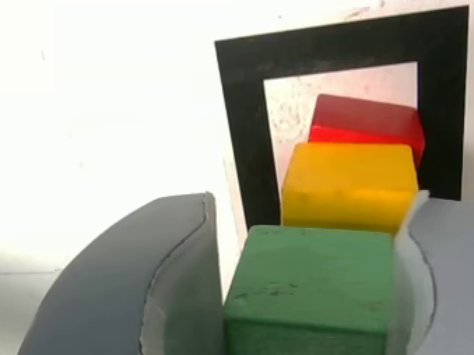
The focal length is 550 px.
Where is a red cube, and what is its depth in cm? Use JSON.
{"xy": [343, 120], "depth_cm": 20.2}
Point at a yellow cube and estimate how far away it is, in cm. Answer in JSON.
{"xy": [340, 186], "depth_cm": 16.4}
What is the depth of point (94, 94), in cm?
24.7
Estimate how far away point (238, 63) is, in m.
0.227
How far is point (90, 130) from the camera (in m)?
0.257
